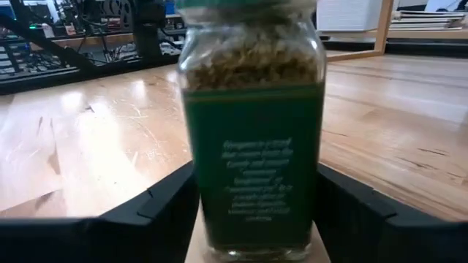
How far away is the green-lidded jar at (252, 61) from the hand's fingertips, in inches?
2 inches in a straight line.
